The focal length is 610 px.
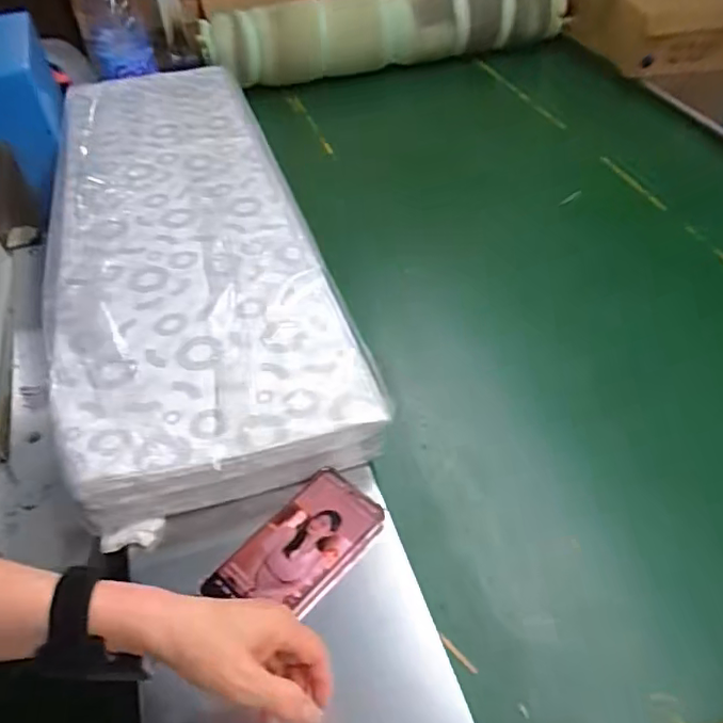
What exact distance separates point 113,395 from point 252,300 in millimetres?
182

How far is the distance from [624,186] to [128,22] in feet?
3.132

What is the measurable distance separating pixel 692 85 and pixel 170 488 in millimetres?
1470

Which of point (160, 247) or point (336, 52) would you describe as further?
point (336, 52)

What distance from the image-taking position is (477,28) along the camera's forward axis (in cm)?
161.5

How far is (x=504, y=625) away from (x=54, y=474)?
503 mm

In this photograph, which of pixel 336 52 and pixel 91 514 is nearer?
pixel 91 514

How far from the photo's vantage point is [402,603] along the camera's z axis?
1.678ft

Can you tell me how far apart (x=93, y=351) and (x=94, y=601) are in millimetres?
340

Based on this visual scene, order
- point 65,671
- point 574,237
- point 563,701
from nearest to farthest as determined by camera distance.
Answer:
1. point 65,671
2. point 563,701
3. point 574,237

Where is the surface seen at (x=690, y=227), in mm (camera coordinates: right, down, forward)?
(523, -213, 965)

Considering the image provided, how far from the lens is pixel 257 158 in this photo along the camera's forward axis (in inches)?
36.14

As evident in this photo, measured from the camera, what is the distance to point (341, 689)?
19.18 inches

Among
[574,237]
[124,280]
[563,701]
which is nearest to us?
[563,701]

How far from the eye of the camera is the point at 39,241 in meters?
0.970

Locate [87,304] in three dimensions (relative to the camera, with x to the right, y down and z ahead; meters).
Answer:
(-0.300, -0.063, 0.666)

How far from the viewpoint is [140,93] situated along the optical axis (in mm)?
1111

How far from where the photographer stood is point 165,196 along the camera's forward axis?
2.790 feet

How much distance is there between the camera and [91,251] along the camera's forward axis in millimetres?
748

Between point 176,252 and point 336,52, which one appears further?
point 336,52

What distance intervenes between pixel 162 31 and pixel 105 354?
79.5 cm

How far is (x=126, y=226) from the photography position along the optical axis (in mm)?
791

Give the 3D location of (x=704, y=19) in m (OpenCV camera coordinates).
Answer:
(0.702, -0.700, 1.242)
